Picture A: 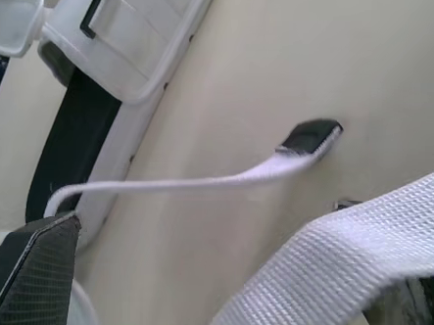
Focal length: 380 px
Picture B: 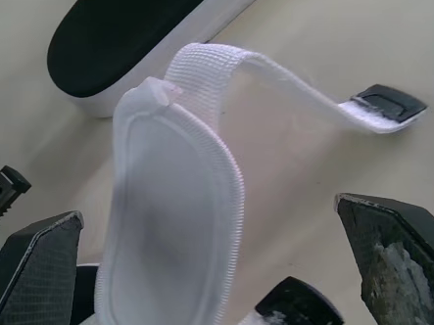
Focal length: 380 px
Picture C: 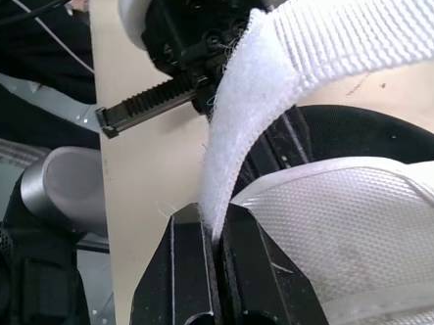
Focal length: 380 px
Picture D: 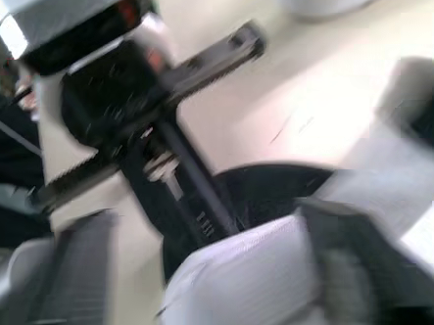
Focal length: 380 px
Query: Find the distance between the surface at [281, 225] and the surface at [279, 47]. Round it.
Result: ~5 inches.
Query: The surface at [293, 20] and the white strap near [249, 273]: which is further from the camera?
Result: The surface at [293, 20].
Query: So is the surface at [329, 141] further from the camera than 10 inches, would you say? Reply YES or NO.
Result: NO.
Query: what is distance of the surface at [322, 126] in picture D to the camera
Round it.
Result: ~7 inches.
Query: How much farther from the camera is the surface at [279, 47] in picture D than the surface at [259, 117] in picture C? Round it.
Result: 6 inches.
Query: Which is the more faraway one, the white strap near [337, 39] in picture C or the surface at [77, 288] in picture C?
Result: The surface at [77, 288] in picture C.
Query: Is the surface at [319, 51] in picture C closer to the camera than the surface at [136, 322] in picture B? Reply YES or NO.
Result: YES.
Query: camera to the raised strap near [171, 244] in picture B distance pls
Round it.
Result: ~4 inches.
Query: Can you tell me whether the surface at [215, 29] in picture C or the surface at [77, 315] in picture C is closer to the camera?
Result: The surface at [215, 29] in picture C.
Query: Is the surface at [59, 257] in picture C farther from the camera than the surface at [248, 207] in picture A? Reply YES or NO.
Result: YES.
